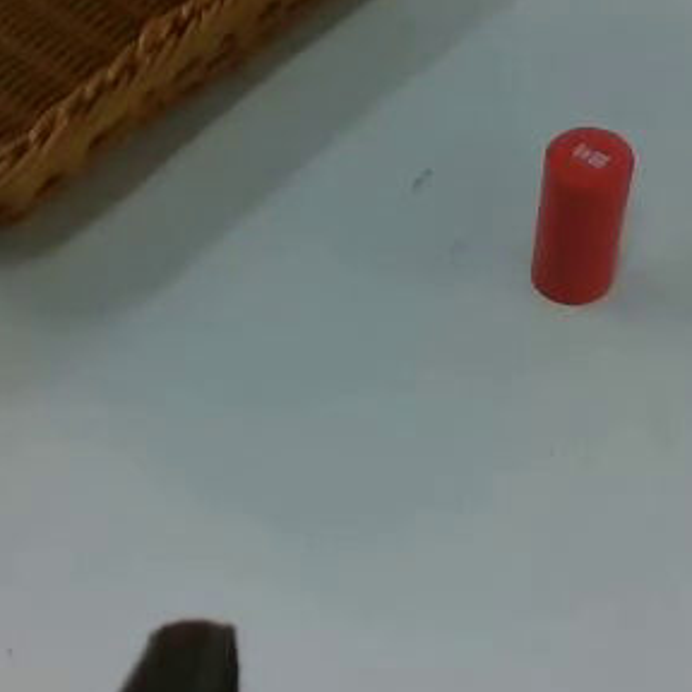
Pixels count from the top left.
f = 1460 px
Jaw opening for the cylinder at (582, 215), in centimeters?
2.8 cm.
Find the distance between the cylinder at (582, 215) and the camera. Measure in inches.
18.7 in.
